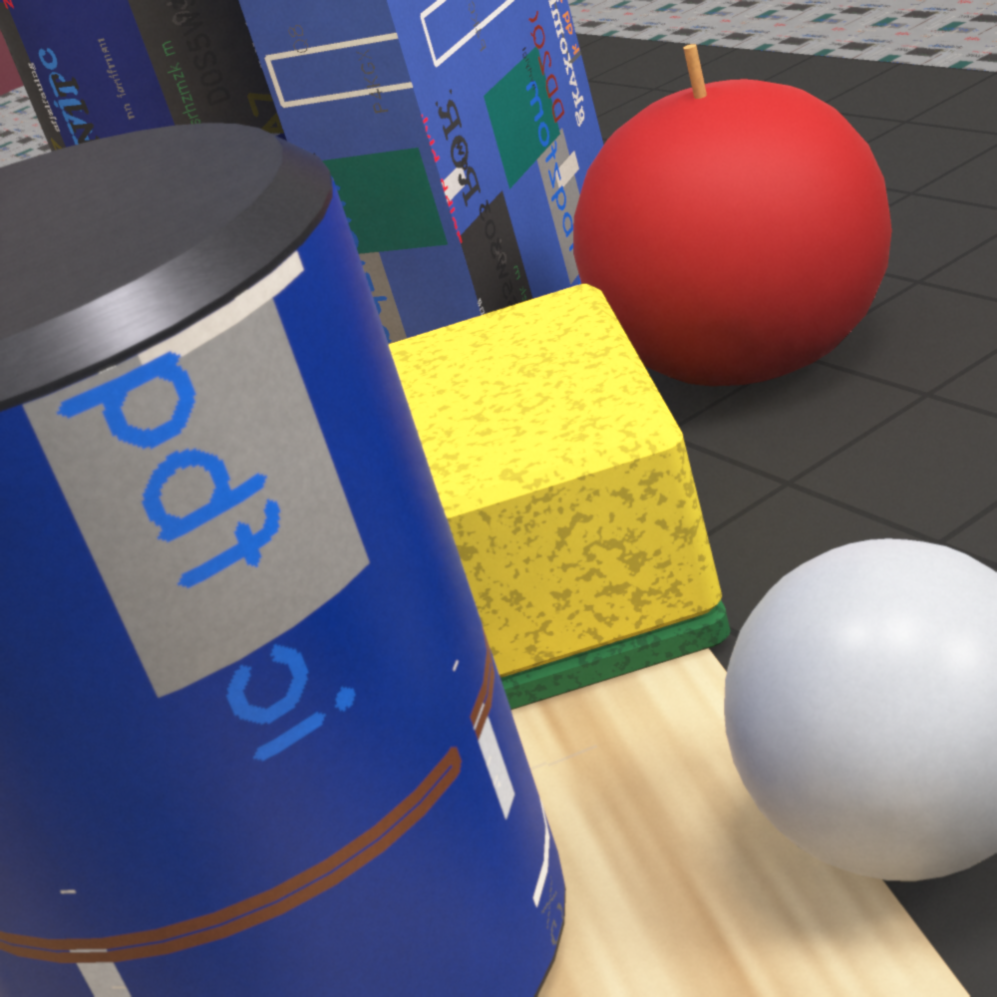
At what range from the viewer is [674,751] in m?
0.248

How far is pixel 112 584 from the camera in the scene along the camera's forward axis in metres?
0.156

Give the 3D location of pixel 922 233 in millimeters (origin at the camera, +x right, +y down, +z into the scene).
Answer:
(100, -62, 387)

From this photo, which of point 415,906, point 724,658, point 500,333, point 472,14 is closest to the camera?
point 415,906

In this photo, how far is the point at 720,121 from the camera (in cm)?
31.5

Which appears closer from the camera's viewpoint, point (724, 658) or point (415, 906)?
point (415, 906)

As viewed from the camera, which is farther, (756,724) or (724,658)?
(724,658)

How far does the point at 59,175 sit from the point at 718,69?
15.13 inches

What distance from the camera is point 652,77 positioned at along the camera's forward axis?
55.4 centimetres

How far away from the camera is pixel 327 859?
0.177 meters

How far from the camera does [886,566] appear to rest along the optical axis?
19.9 centimetres

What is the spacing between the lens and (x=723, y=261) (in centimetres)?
30.9

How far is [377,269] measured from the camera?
1.179 feet

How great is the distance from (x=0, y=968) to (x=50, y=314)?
0.269 ft

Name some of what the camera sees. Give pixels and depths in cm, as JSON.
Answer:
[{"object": "ball", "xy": [873, 709], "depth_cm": 18.9}]

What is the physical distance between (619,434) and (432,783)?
8.3 cm

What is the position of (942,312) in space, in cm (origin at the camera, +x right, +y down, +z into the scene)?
(9.4, -4.0, 35.0)

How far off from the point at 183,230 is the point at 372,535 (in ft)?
0.122
